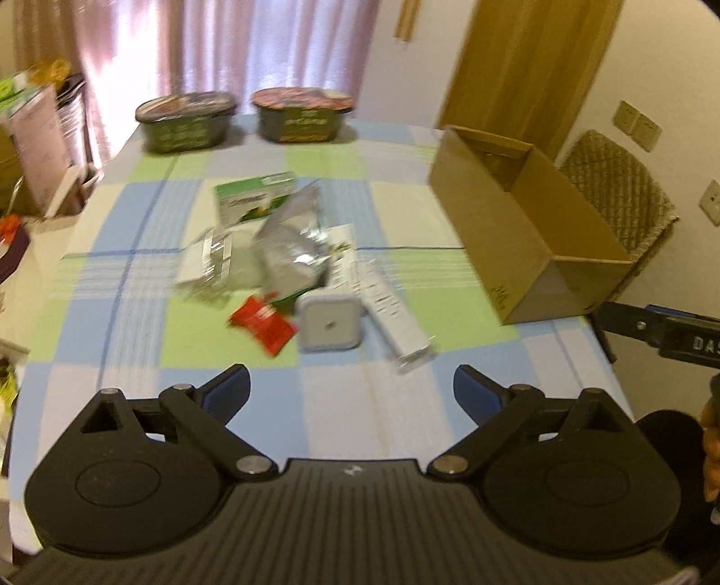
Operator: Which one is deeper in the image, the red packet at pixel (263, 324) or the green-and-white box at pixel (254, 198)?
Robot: green-and-white box
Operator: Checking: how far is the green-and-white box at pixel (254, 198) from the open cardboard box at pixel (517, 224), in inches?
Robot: 13.7
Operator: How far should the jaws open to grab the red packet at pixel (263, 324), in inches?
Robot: 1.5
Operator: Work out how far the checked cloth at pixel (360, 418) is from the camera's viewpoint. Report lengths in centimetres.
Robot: 31.2
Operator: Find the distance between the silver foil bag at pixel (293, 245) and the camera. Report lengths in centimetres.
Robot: 36.5
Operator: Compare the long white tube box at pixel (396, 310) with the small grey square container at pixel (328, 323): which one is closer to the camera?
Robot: small grey square container
